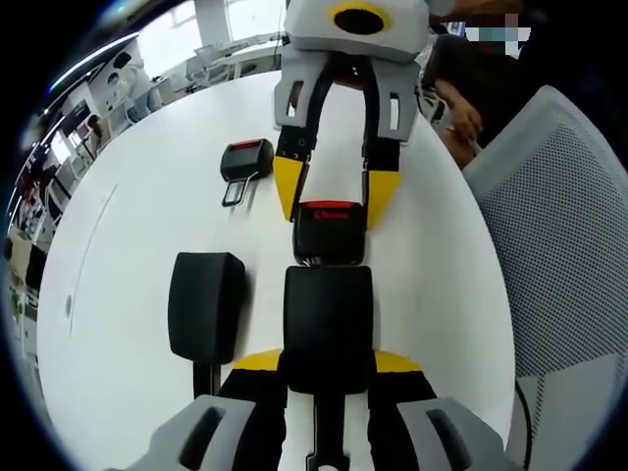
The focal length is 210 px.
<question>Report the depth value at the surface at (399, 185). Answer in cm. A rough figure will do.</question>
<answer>Around 19 cm.</answer>
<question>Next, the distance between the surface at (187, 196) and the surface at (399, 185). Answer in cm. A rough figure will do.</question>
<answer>About 23 cm, straight-line.</answer>
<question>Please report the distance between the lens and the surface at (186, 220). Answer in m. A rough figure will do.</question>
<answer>It's roughly 0.18 m from the lens.</answer>
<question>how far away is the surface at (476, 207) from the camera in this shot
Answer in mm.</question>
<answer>Its depth is about 183 mm.</answer>
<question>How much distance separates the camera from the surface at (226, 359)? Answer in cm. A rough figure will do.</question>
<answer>Its depth is about 12 cm.</answer>
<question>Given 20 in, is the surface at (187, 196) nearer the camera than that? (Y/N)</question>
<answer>Y</answer>
